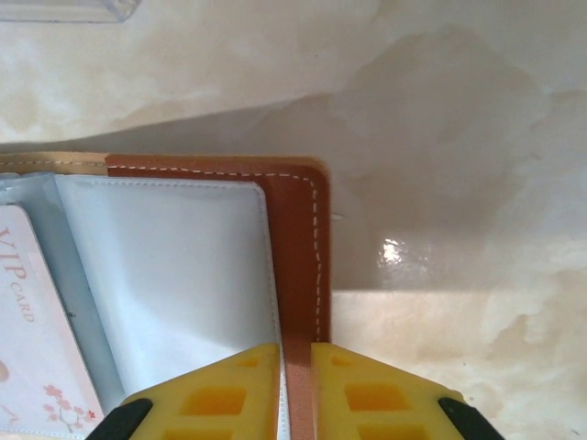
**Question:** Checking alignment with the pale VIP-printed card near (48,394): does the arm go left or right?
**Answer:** Looks like left.

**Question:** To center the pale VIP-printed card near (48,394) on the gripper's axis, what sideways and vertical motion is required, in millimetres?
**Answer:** Move 84 mm left and 32 mm down.

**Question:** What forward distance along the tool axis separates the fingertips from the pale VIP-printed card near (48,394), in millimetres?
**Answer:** Roughly 15 mm.

